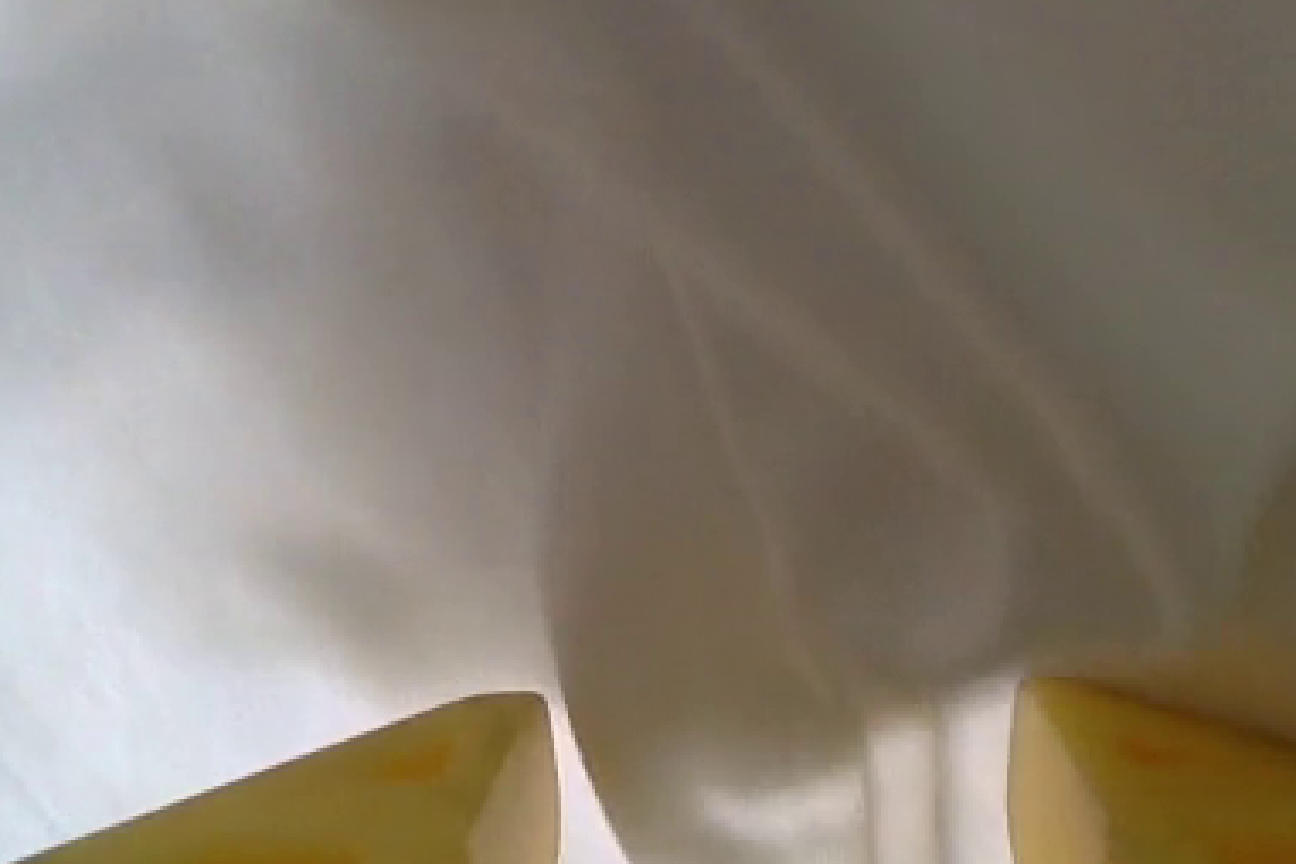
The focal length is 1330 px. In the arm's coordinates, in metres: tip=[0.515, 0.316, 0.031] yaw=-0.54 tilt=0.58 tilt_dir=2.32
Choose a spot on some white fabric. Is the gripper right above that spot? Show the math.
White fabric: pixel (753, 90)
Where the gripper would land: (827, 702)
Offset right in the picture ≈ -0.005 m
Offset up in the picture ≈ 0.045 m
Picture right, in the arm's axes = (cos(yaw), sin(yaw)) = (cos(-0.54), sin(-0.54)) = (0.858, -0.514)
Picture up, in the arm's axes = (-sin(yaw), cos(yaw)) = (0.514, 0.858)
Move = offset right · picture right + offset up · picture up = -0.005 · (0.858, -0.514) + 0.045 · (0.514, 0.858) = (0.019, 0.041) m
New position = tip + move = (0.515, 0.316) + (0.019, 0.041) = (0.534, 0.357) m
Length of the move = √(0.019² + 0.041²) = 0.045 m
Lined up (within 0.02 m)? 0.045 ≥ 0.02, so no
